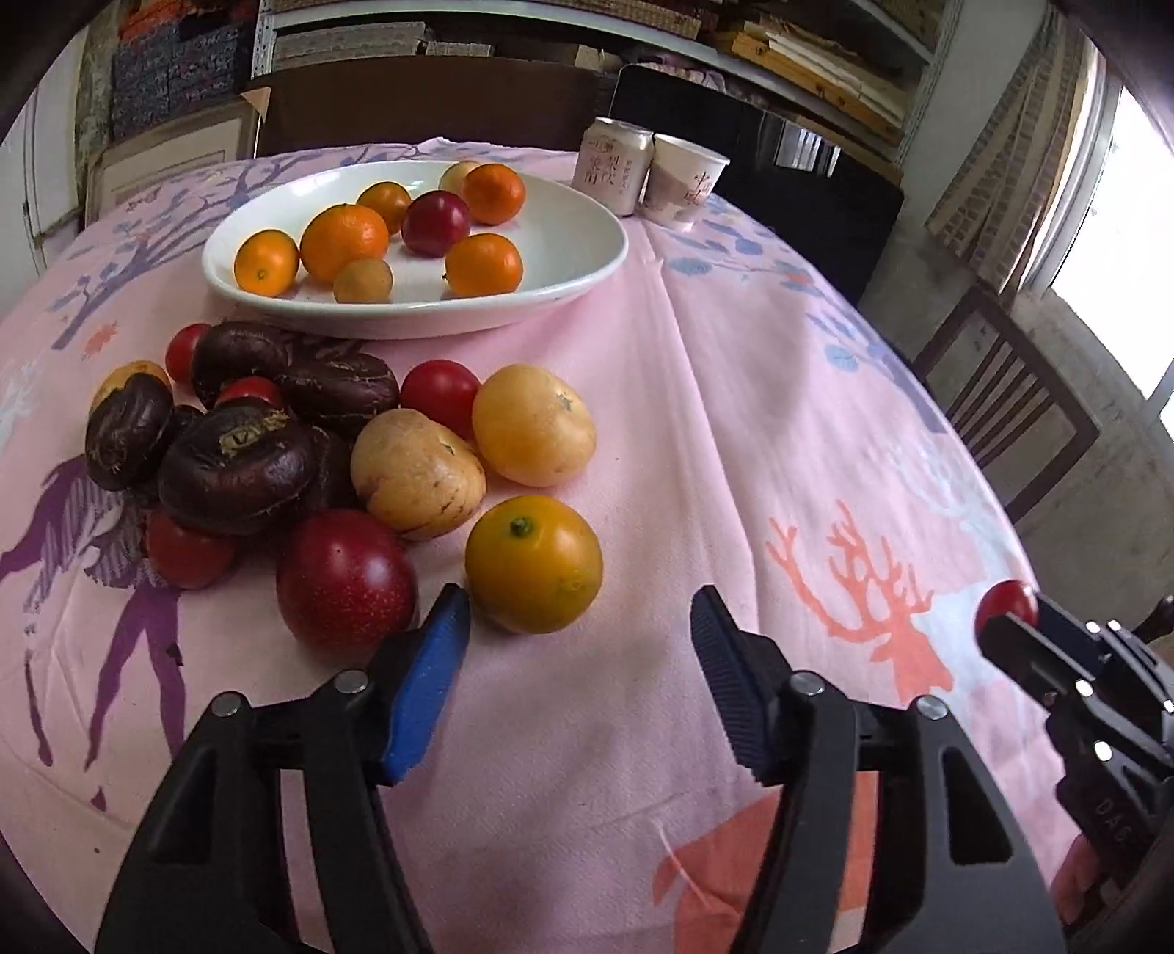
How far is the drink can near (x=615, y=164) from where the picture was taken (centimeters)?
Approx. 31.9 cm
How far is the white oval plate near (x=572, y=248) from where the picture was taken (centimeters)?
Approx. 26.0 cm
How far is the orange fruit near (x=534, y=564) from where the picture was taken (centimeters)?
Approx. 10.7 cm
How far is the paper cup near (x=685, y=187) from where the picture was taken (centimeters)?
Approx. 33.5 cm
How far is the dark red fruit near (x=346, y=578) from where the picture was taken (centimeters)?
Approx. 8.9 cm
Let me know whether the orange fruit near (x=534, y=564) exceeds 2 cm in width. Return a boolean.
True
